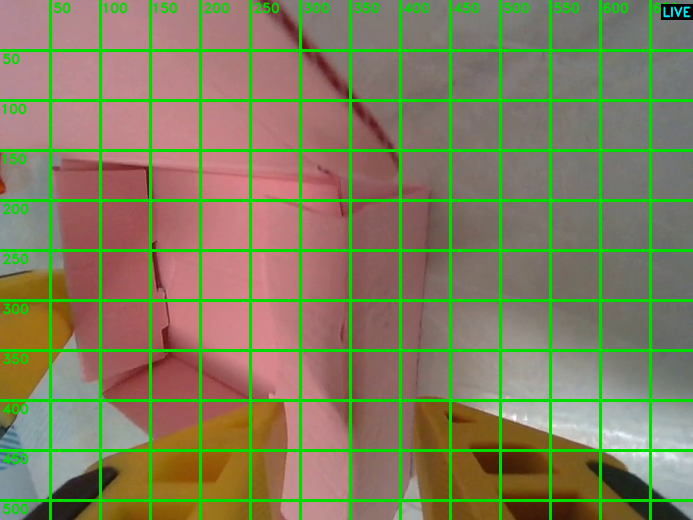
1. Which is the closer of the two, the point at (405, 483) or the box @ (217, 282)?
The point at (405, 483)
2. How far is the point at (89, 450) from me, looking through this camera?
Around 378 mm
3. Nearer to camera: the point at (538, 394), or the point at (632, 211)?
The point at (632, 211)
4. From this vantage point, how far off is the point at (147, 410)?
Around 192 mm
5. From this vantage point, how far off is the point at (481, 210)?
Around 109 mm
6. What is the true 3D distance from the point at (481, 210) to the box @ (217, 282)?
Around 121 mm
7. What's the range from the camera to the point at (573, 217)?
Around 96 mm
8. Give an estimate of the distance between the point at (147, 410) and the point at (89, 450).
Around 253 mm
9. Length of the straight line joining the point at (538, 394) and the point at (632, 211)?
Around 51 mm
